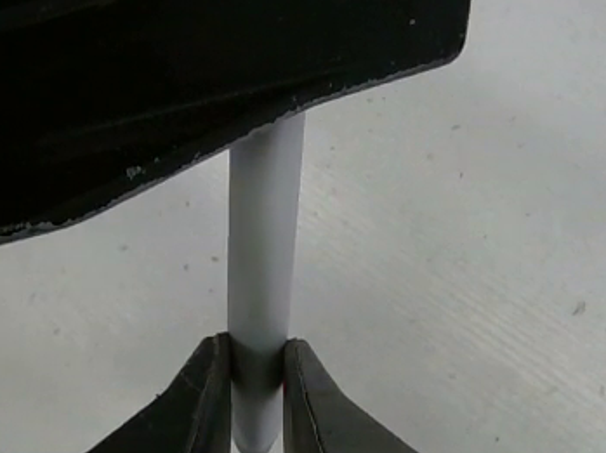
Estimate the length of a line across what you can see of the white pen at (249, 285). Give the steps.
Physical span ≈ 1.2 cm
Opposite edges: (227, 284), (290, 288)
Span in pixels = sqrt((290 - 227)^2 + (288 - 284)^2) = 63 px
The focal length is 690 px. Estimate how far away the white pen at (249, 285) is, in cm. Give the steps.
Depth = focal length * physical span / span in pixels = 690 * 1.2 / 63 = 13.1 cm
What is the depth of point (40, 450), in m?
0.34
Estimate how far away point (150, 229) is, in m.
0.35
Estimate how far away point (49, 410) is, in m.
0.35
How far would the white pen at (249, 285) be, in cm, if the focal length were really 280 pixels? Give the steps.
Depth = focal length * physical span / span in pixels = 280 * 1.2 / 63 = 5.3 cm
